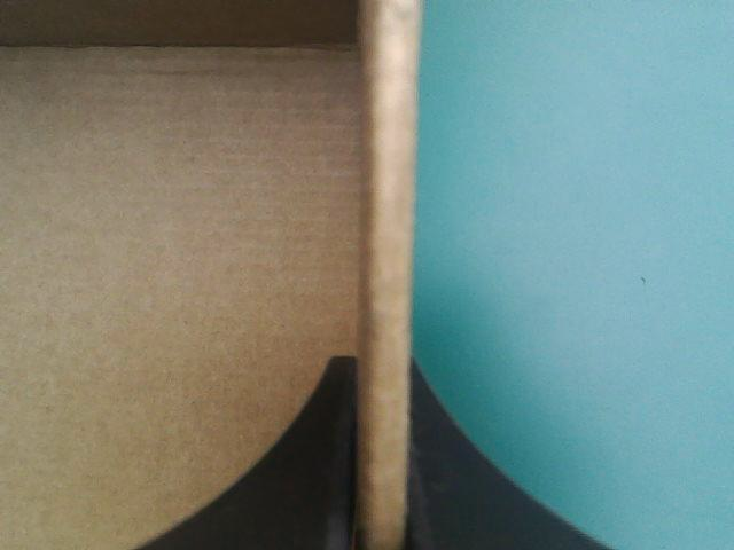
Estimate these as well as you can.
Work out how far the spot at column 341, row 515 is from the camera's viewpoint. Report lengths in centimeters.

6.7 centimeters

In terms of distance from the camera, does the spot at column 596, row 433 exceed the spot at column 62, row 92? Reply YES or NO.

YES

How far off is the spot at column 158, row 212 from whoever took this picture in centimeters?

15.6 centimeters

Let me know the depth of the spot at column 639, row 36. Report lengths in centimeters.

31.5 centimeters

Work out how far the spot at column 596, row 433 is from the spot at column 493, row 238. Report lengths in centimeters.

10.8 centimeters

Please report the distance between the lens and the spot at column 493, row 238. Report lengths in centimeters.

30.7 centimeters

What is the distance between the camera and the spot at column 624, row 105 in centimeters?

30.7 centimeters

